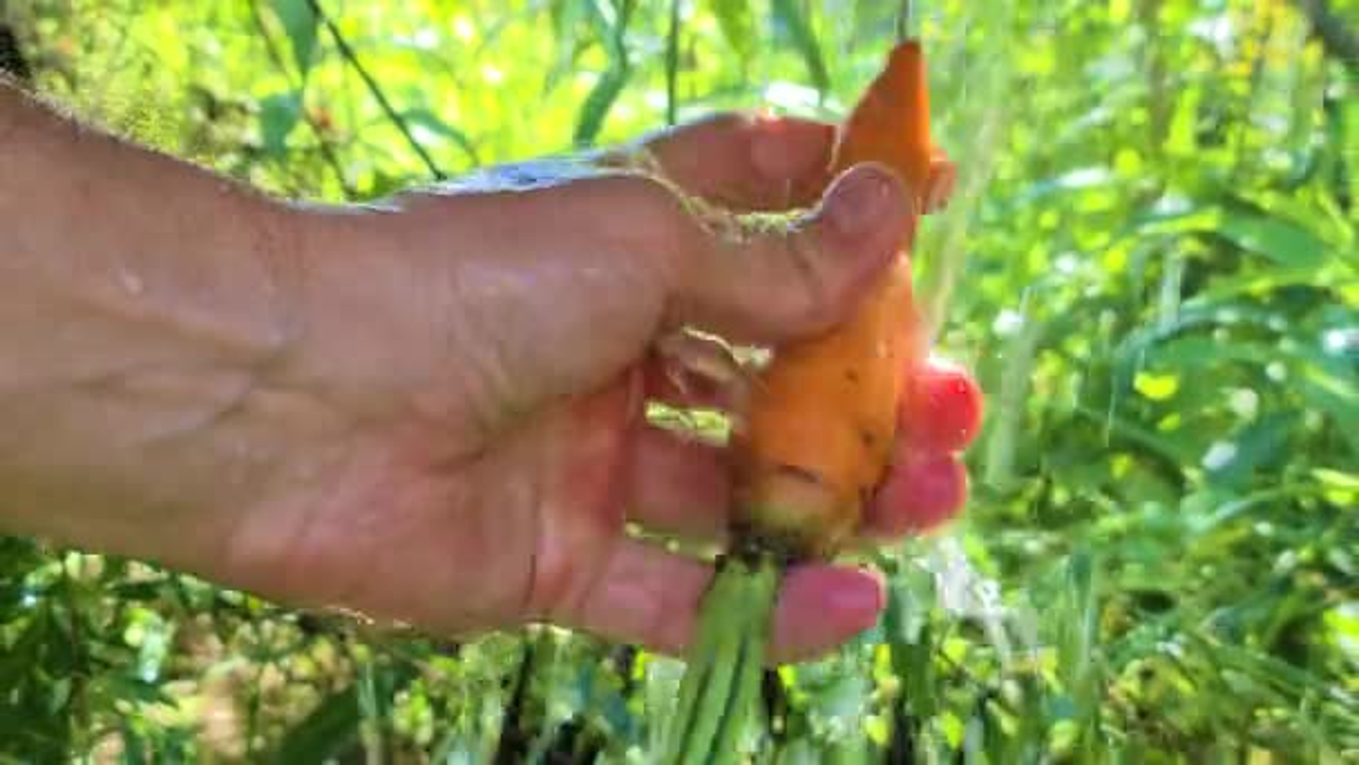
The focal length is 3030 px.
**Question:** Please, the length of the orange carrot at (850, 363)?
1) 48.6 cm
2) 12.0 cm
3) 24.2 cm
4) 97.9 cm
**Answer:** 2) 12.0 cm

